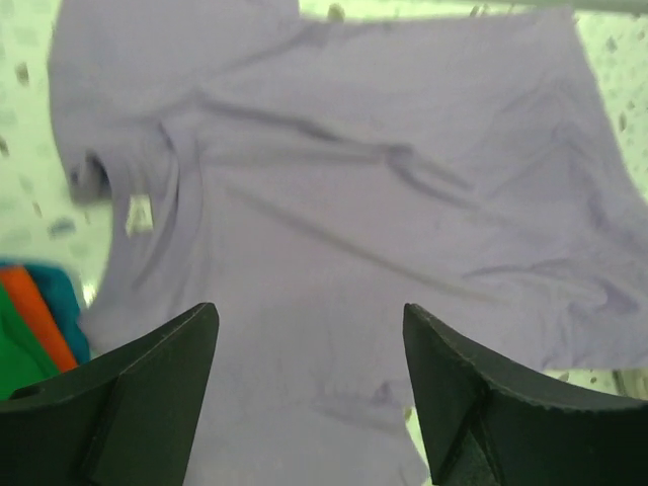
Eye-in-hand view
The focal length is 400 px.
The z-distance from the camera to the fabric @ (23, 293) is 10.2 inches.
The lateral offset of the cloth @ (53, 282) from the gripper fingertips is 7.4 inches to the left.
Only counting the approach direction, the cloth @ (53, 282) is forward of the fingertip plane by 3.4 inches.
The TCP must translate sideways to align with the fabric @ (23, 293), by 7.7 inches to the left.
